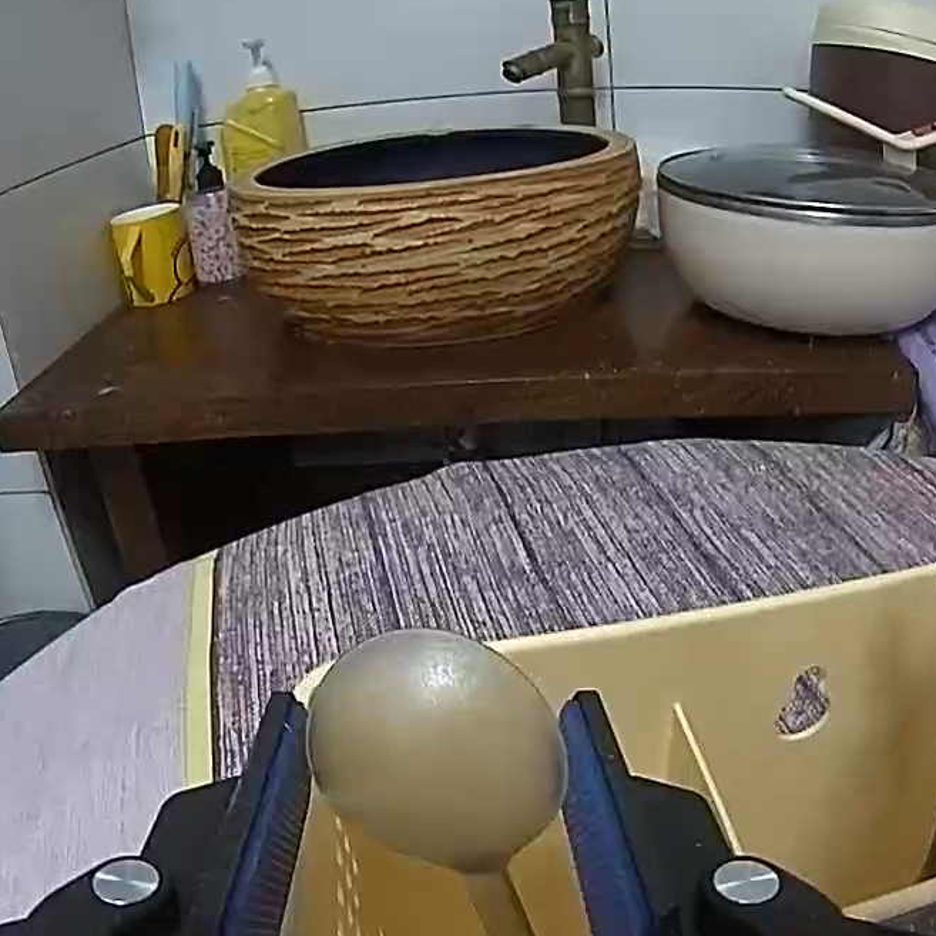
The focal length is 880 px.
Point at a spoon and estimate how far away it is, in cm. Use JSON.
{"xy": [435, 750], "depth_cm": 11.3}
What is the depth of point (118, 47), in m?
0.940
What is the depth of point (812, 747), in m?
0.175
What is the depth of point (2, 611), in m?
0.925
